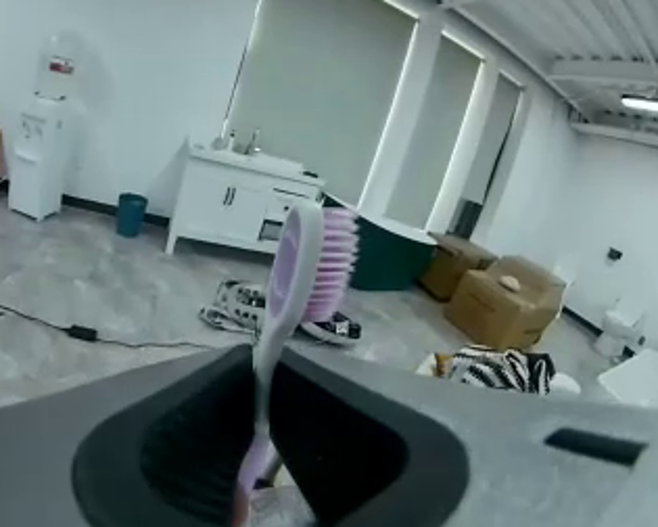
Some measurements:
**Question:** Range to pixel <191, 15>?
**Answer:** approx. 1.68 m

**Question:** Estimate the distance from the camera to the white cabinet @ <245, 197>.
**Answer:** approx. 2.02 m

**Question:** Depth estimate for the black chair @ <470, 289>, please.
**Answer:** not in this picture

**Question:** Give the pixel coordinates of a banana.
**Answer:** no banana in view

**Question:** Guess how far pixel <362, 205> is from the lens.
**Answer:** approx. 3.15 m

